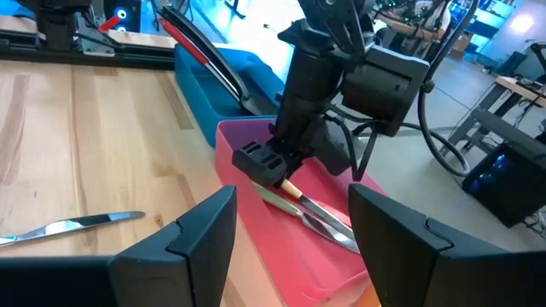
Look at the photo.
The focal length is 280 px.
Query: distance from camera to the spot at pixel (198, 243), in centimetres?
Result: 6.3 cm.
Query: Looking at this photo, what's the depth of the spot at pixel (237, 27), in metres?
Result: 3.675 m.
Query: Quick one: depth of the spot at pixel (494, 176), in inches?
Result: 86.2 in.
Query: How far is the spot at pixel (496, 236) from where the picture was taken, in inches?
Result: 79.4 in.
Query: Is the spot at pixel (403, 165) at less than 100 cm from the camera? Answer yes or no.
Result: No.
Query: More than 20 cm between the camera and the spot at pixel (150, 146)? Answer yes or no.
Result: Yes.
